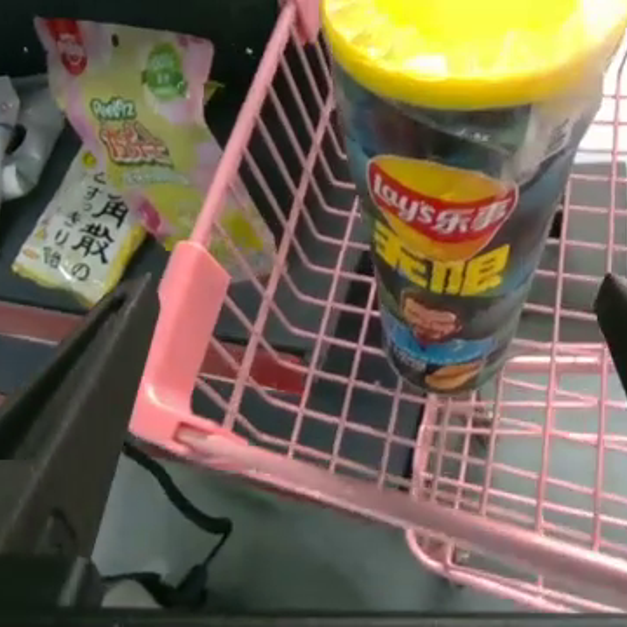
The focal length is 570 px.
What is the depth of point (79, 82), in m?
0.398
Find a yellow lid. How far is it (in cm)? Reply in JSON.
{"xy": [439, 53], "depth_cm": 11.2}
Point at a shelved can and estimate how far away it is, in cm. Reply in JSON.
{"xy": [469, 77], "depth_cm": 10.9}
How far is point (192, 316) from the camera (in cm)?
21.8
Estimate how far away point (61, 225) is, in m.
0.543
